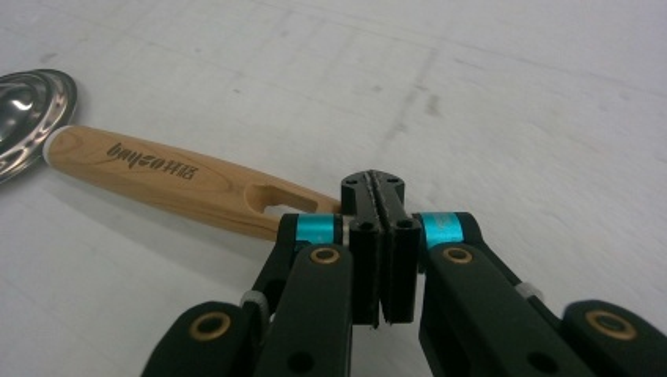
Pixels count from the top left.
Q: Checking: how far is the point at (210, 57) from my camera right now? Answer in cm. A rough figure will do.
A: 17
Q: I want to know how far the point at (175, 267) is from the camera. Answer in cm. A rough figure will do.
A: 12
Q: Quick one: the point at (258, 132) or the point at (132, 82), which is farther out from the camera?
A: point at (132, 82)
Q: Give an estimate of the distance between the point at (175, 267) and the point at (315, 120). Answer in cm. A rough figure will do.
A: 8
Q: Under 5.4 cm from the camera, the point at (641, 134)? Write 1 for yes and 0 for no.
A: 0
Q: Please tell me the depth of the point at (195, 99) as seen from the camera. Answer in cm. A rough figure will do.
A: 15
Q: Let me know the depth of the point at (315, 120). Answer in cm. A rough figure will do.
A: 14
